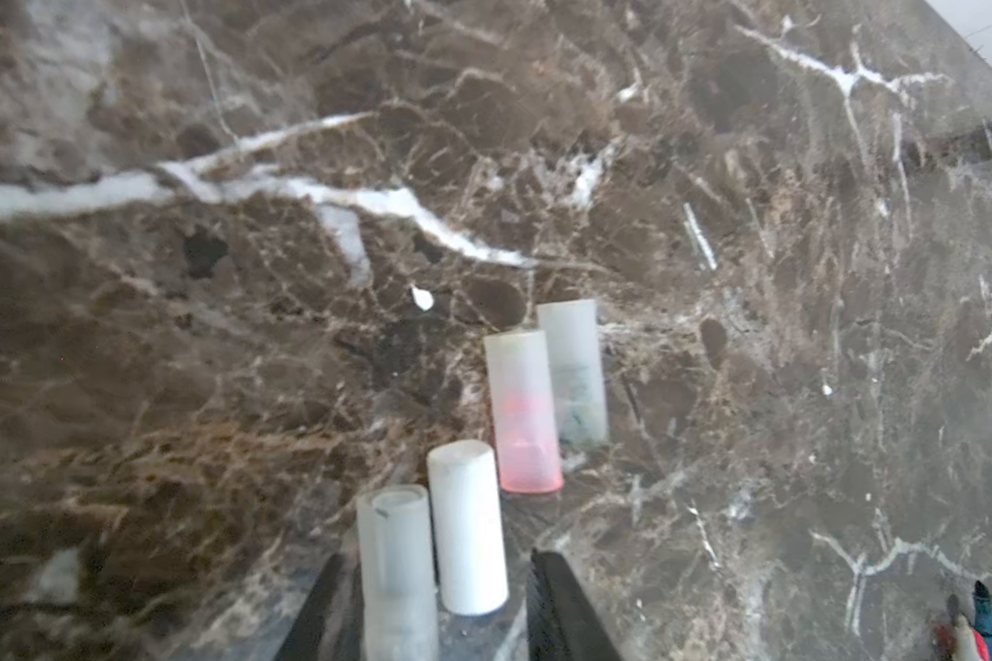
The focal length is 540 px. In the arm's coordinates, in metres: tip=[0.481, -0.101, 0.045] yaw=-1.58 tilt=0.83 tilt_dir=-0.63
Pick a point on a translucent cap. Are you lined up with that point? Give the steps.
Translucent cap: pixel (399, 599)
Spot straight below the gripper: (399, 557)
Gap right in the image ~ 0.001 m
Gap up in the image ~ -0.008 m
Image right, in the arm's axes = (cos(yaw), sin(yaw)) = (cos(-1.58), sin(-1.58)) = (-0.009, -1.000)
Image up, in the arm's axes = (-sin(yaw), cos(yaw)) = (1.000, -0.009)
Move = gap right * image right + gap up * image up = 0.001 * (-0.009, -1.000) + (-0.008) * (1.000, -0.009) = (-0.008, -0.001) m
Goal = tip + move = (0.481, -0.101) + (-0.008, -0.001) = (0.473, -0.102) m
Distance to move = sqrt((-0.008)**2 + (-0.001)**2) = 0.008 m
Lined up (within 0.02 m)? 0.008 < 0.02, so yes
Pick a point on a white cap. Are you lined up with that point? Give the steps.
White cap: pixel (466, 529)
Spot straight below the gripper: (399, 557)
Gap right in the image ~ 0.015 m
Gap up in the image ~ 0.004 m
Image right, in the arm's axes = (cos(yaw), sin(yaw)) = (cos(-1.58), sin(-1.58)) = (-0.009, -1.000)
Image up, in the arm's axes = (-sin(yaw), cos(yaw)) = (1.000, -0.009)
Move = gap right * image right + gap up * image up = 0.015 * (-0.009, -1.000) + 0.004 * (1.000, -0.009) = (0.004, -0.015) m
Goal = tip + move = (0.481, -0.101) + (0.004, -0.015) = (0.485, -0.116) m
Distance to move = sqrt(0.004**2 + (-0.015)**2) = 0.016 m
Lined up (within 0.02 m)? 0.016 < 0.02, so yes
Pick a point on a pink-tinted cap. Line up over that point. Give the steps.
Pink-tinted cap: pixel (524, 412)
Spot straight below the gripper: (399, 557)
Gap right in the image ~ 0.034 m
Gap up in the image ~ 0.026 m
Image right, in the arm's axes = (cos(yaw), sin(yaw)) = (cos(-1.58), sin(-1.58)) = (-0.009, -1.000)
Image up, in the arm's axes = (-sin(yaw), cos(yaw)) = (1.000, -0.009)
Move = gap right * image right + gap up * image up = 0.034 * (-0.009, -1.000) + 0.026 * (1.000, -0.009) = (0.026, -0.034) m
Goal = tip + move = (0.481, -0.101) + (0.026, -0.034) = (0.507, -0.135) m
Distance to move = sqrt(0.026**2 + (-0.034)**2) = 0.043 m
Lined up to begin with (within 0.02 m)? 0.043 >= 0.02, so no
